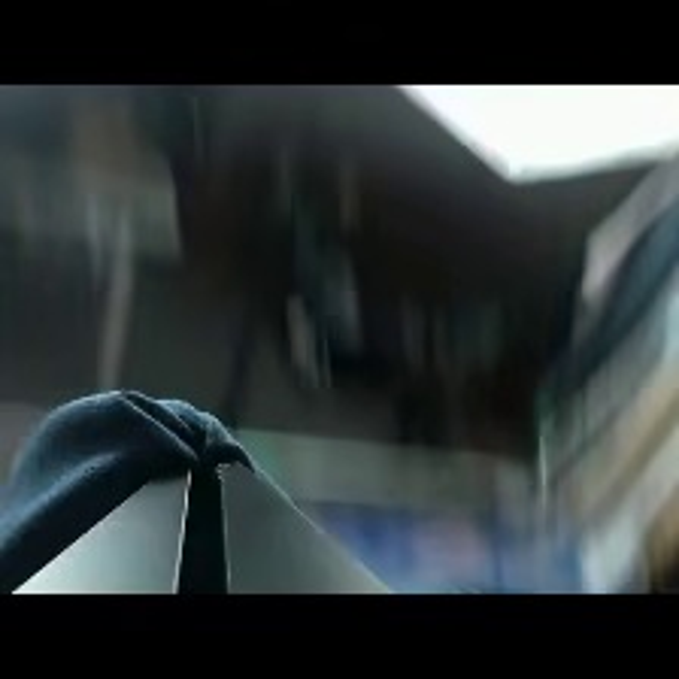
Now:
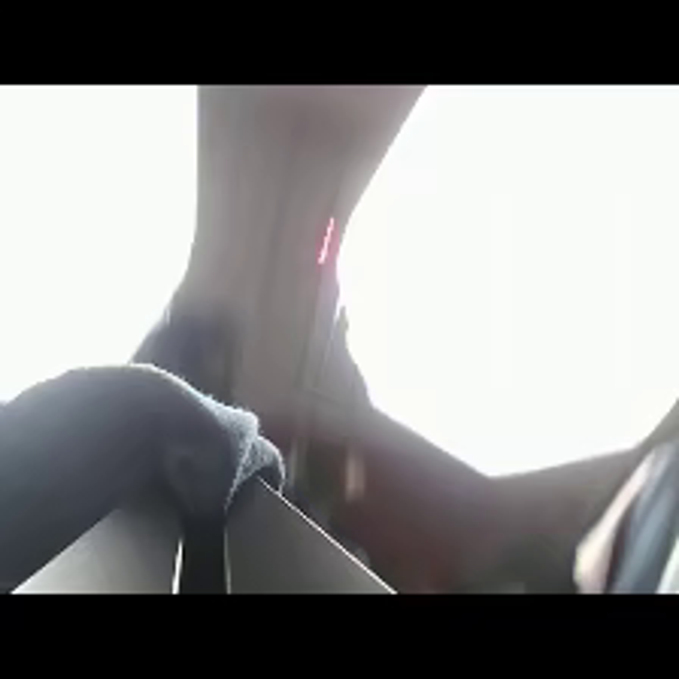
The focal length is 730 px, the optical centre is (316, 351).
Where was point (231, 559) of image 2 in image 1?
on the gripper
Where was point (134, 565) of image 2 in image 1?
on the gripper
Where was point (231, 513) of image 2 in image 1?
on the gripper
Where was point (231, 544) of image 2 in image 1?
on the gripper
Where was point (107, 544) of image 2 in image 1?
on the gripper
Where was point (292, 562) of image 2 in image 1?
on the gripper
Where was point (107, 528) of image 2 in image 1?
on the gripper
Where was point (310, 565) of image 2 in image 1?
on the gripper
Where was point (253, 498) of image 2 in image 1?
on the gripper
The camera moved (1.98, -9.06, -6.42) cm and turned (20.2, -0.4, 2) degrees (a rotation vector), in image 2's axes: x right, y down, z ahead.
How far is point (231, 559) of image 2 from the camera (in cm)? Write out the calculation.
Same point in image 1: it moves with the camera, so can't triangulate
Depth by eye ~ 11.8 cm
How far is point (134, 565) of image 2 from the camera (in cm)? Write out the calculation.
Same point in image 1: it moves with the camera, so can't triangulate
Depth by eye ~ 10.6 cm
